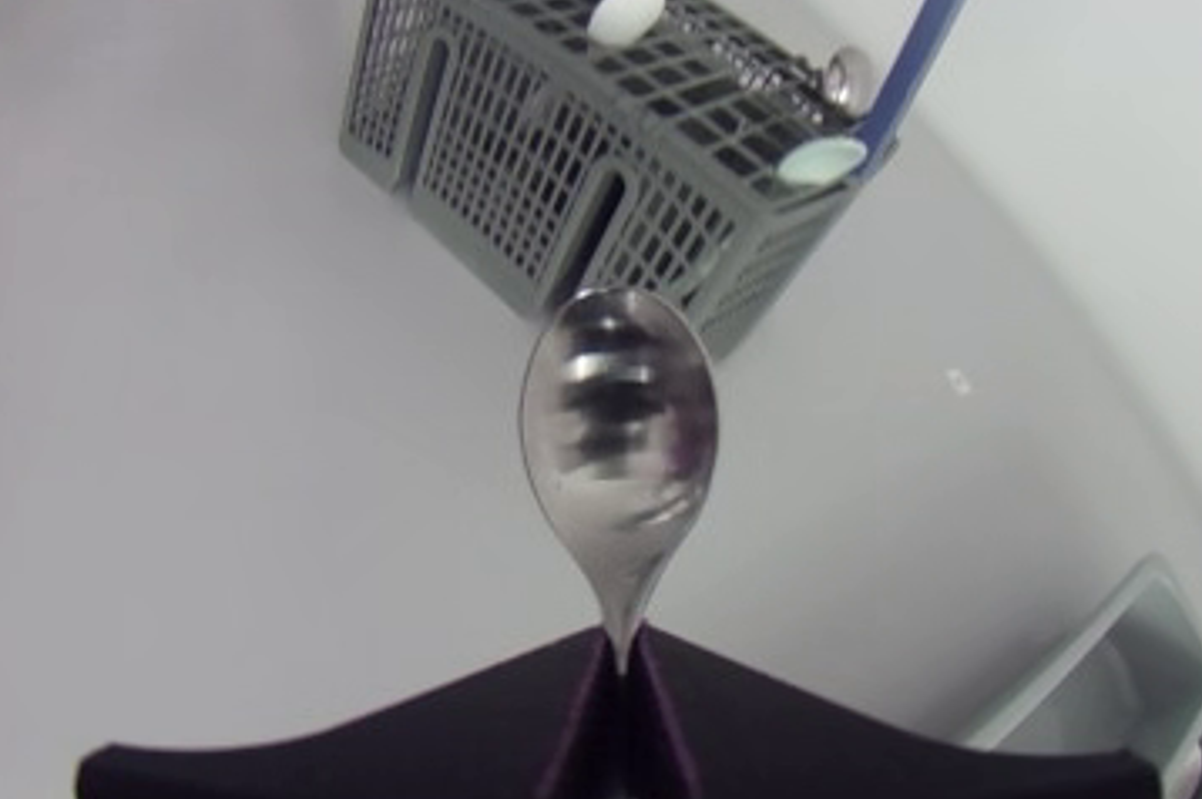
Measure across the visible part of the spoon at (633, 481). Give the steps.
Actual span ≈ 2.3 cm
Edge pixels: (532, 481), (710, 481)
Span in the image = 710 − 532 = 178 px
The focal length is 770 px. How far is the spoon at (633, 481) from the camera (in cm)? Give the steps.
Depth = focal length × actual span / span in the image = 770 × 2.3 / 178 = 9.9 cm
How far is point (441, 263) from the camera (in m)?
0.336
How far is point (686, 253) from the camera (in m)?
0.265
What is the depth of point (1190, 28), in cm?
45.9
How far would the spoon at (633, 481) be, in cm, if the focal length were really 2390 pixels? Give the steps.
Depth = focal length × actual span / span in the image = 2390 × 2.3 / 178 = 30.9 cm
